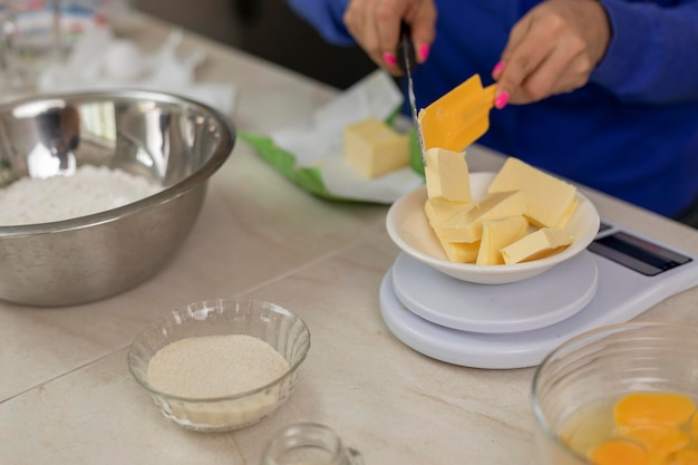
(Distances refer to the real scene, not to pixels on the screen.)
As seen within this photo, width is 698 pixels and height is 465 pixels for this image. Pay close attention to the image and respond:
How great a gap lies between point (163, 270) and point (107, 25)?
3.12 ft

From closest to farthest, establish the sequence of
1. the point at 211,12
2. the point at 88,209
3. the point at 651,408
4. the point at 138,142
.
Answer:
the point at 651,408, the point at 88,209, the point at 138,142, the point at 211,12

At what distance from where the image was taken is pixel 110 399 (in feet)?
2.36

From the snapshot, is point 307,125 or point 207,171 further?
point 307,125

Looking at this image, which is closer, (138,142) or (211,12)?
(138,142)

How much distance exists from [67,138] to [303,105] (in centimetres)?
46

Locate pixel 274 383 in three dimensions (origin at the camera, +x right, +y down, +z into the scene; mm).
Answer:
(-59, 120, 636)

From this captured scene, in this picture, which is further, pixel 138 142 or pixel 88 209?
pixel 138 142

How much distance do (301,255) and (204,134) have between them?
0.20 meters

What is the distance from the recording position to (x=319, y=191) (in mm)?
1047

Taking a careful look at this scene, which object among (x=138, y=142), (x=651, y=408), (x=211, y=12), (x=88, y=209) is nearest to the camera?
(x=651, y=408)

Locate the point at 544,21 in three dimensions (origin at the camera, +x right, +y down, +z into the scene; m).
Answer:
(0.23, -0.25, 0.93)

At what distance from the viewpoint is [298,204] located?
1.07 m

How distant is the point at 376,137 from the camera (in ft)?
3.64

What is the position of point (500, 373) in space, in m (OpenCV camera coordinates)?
(0.14, 0.13, 0.72)

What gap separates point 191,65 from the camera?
1.53m

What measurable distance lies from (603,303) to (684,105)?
0.66 meters

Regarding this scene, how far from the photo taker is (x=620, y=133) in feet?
4.28

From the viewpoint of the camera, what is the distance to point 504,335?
727mm

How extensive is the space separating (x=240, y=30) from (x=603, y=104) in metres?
2.13

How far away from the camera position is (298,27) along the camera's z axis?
3.09 metres

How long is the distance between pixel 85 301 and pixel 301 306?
0.23 metres

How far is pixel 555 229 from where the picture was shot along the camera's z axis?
0.72m
